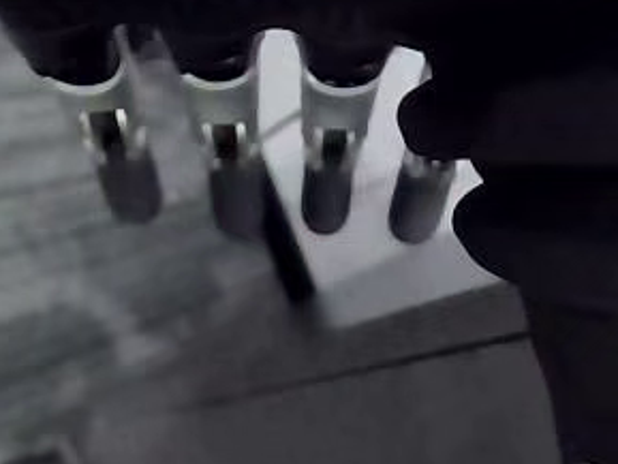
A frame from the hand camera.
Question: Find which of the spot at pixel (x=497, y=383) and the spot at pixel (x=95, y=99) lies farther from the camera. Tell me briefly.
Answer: The spot at pixel (x=497, y=383) is more distant.

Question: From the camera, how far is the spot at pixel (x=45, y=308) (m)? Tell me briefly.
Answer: 0.698 m from the camera.

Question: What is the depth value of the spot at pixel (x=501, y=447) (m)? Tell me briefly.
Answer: Around 0.192 m.

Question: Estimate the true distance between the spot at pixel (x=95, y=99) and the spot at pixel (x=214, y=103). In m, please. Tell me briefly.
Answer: Around 0.043 m.

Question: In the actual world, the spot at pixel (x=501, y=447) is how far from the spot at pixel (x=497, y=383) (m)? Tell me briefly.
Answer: Somewhere around 0.021 m.

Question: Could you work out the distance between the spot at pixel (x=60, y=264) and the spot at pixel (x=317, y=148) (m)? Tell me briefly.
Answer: Straight line: 0.620 m.

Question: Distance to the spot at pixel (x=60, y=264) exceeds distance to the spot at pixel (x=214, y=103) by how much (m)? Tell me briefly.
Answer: My estimate is 0.555 m.

